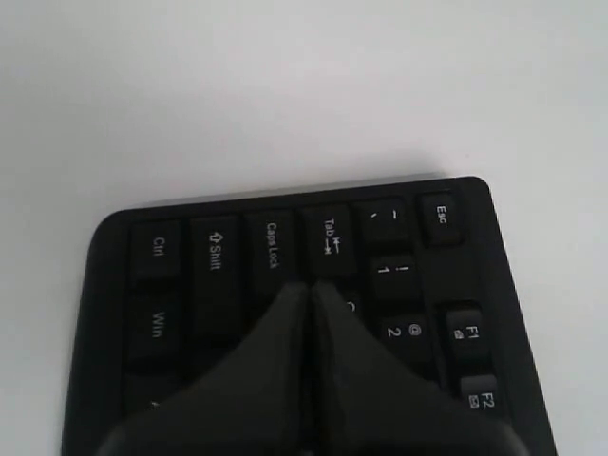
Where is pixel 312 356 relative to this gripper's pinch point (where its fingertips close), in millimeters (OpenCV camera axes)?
(0, -1, -18)

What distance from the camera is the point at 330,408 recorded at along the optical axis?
63 millimetres

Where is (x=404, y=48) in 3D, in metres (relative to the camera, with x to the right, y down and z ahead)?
(0.042, -0.067, 0.198)

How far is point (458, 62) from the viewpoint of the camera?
0.643ft

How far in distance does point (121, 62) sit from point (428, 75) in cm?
12.7

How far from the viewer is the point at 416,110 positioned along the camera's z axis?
188 millimetres

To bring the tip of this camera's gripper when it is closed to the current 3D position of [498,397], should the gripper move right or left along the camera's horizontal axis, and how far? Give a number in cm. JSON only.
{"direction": "right", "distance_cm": 5.4}

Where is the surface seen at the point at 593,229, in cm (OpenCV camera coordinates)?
(10.5, 0.7, 17.2)

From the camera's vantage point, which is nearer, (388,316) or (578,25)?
(388,316)

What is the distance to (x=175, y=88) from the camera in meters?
0.19

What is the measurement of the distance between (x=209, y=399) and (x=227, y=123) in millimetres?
138

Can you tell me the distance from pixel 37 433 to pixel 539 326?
16.7 cm

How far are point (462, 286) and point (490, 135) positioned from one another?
0.07m

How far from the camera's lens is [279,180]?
0.583 feet

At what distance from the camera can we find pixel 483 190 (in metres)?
0.16

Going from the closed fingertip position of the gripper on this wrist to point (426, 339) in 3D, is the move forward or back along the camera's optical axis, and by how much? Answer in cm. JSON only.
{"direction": "forward", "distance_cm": 2.1}

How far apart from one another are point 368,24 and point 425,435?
0.600 ft

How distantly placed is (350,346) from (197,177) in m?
0.11

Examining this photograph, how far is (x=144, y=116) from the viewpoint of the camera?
187 millimetres

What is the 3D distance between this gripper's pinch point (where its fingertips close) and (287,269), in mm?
33

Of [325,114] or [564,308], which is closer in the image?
[564,308]

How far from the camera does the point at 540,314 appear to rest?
161 millimetres

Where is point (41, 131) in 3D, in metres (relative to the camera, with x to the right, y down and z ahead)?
(-0.102, -0.030, 0.184)

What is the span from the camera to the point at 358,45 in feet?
0.65
